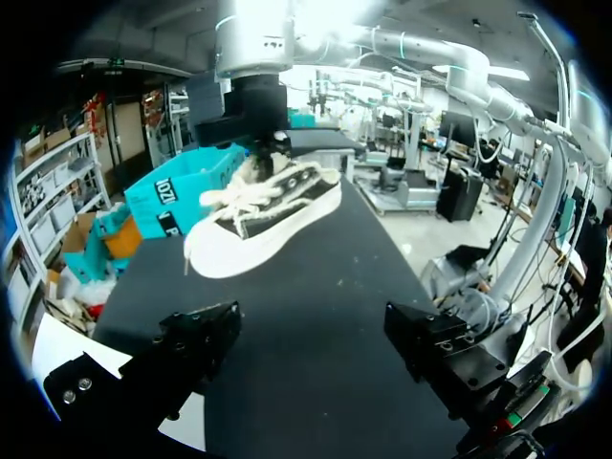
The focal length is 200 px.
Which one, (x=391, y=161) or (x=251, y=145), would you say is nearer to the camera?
(x=251, y=145)

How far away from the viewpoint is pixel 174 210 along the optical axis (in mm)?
418

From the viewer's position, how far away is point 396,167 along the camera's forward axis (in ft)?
7.376

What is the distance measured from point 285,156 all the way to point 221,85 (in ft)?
5.326

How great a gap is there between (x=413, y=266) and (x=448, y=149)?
4.596 feet

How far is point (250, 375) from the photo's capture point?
21.0cm

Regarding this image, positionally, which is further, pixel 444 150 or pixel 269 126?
pixel 444 150

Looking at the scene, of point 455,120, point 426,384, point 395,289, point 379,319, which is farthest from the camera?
point 455,120

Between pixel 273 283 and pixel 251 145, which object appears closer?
pixel 251 145

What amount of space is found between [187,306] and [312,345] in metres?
0.224

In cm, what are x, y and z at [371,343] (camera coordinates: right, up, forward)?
(8.6, -15.5, 24.9)

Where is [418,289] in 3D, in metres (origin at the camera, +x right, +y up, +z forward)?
(0.196, -0.100, 0.323)

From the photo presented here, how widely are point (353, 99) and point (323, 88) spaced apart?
99.6cm

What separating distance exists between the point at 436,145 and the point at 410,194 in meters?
0.858

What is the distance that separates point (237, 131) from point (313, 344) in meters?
0.287

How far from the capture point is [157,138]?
7.826 feet

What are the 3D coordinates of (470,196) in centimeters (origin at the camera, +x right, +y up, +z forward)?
(174.6, 41.6, 167.0)

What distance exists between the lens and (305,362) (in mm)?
230

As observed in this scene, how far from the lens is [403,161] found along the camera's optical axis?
2184mm

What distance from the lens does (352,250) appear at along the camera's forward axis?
0.417 metres

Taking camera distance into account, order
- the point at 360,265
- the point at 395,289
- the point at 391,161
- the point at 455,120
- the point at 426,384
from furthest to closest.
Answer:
the point at 391,161 > the point at 455,120 > the point at 360,265 > the point at 395,289 > the point at 426,384

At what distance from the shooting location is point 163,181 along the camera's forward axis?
372 mm

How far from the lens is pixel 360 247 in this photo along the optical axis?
426 mm
